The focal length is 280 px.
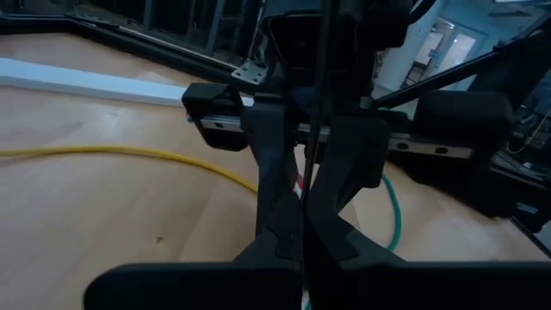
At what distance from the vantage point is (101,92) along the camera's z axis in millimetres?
293

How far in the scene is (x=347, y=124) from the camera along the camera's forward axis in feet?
0.507

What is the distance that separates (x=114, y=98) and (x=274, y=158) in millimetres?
234

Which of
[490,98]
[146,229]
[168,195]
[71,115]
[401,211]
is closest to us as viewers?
[490,98]

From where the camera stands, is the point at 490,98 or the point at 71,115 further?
the point at 71,115

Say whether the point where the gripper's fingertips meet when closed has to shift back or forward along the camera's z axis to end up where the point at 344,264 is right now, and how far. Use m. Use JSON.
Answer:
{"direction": "back", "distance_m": 0.051}

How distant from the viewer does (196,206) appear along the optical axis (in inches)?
7.85

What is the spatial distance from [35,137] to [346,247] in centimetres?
24.6

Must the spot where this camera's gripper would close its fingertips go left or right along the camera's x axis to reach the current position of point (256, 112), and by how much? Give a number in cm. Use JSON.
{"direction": "left", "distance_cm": 2.3}

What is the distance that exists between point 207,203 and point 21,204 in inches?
4.11

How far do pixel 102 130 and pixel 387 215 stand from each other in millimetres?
278

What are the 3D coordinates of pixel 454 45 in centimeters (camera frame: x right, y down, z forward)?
(245.2, -155.7, 383.0)

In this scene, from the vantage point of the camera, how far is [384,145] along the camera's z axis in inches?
5.92

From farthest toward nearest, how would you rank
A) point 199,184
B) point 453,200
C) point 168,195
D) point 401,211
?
point 453,200 → point 401,211 → point 199,184 → point 168,195

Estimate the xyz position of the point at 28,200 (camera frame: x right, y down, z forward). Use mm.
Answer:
(-143, 25, 158)

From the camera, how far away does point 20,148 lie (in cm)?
19.1

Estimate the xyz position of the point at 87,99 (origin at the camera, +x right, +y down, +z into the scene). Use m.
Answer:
(-0.194, -0.059, 0.281)

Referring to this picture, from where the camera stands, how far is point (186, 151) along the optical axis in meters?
0.258

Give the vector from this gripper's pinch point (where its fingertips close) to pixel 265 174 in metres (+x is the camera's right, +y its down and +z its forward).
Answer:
(-0.017, -0.010, 0.046)

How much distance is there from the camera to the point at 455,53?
3855mm

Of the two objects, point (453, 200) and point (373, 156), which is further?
point (453, 200)

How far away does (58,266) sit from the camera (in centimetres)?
13.1

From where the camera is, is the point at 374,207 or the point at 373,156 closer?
the point at 373,156

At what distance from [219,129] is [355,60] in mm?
108

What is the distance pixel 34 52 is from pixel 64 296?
35.5cm

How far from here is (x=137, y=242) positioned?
15.6 centimetres

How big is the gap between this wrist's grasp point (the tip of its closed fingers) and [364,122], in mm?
68
